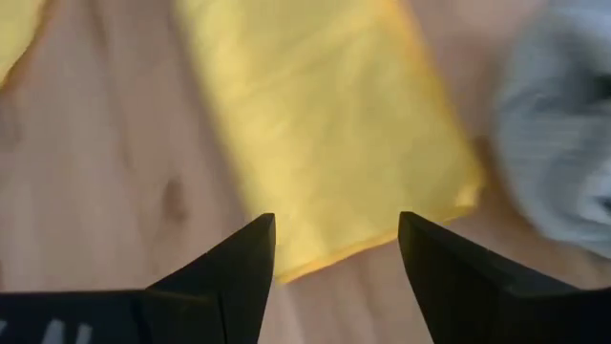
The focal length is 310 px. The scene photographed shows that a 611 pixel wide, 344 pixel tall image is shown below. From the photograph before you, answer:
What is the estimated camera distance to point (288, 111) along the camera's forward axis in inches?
8.57

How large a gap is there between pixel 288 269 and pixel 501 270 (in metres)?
0.154

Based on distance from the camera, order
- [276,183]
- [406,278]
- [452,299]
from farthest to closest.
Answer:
[276,183], [406,278], [452,299]

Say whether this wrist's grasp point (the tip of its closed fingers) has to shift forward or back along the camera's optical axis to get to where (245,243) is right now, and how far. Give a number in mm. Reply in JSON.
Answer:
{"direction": "back", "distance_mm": 30}

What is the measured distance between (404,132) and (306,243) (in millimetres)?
96

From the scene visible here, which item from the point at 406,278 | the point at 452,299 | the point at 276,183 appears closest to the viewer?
the point at 452,299

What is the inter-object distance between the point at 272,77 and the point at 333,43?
0.163 feet

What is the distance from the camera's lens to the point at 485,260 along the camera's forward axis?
0.070 metres

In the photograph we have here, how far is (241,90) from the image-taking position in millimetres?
226

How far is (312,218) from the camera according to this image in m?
0.205

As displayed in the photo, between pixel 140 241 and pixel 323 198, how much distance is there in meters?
0.136

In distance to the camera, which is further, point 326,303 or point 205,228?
point 205,228

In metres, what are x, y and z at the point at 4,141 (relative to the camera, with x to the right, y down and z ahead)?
(-0.254, -0.026, 0.255)

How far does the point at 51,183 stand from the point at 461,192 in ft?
0.995

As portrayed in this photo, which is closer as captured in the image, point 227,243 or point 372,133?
point 227,243

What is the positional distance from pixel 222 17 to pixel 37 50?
6.64 inches

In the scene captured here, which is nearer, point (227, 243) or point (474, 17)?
point (227, 243)

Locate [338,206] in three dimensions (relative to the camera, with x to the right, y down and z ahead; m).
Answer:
(0.019, 0.022, 0.203)

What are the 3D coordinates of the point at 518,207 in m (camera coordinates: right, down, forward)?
(0.126, 0.021, 0.185)

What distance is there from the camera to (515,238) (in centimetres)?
18.3

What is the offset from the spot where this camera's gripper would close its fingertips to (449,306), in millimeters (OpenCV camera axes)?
(23, 14, -34)

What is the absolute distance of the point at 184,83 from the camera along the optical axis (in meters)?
0.234

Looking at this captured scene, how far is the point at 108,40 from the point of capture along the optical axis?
25.2 centimetres

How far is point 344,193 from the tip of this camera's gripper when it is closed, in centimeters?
9.5

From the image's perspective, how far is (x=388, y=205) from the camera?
19.8cm

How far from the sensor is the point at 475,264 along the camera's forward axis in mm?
68

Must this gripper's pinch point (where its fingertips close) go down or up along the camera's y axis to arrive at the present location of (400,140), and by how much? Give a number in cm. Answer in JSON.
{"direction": "up", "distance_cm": 4.0}
